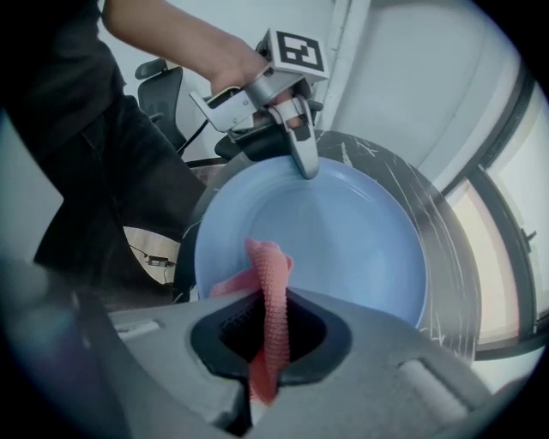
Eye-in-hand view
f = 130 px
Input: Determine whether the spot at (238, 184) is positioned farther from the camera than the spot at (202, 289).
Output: yes
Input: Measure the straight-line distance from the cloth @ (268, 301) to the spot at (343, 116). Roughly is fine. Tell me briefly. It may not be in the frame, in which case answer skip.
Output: About 111 cm.
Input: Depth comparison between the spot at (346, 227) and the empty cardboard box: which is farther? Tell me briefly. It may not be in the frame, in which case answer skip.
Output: skip
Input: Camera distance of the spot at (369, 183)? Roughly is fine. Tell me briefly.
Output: The spot at (369, 183) sits about 17 cm away.
